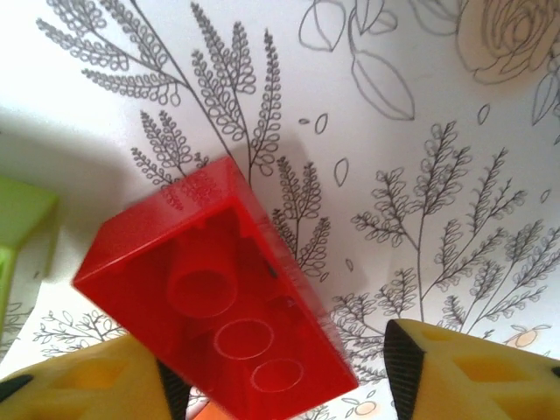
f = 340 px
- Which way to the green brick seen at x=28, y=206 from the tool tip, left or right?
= left
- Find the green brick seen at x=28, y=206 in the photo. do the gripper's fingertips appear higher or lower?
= lower
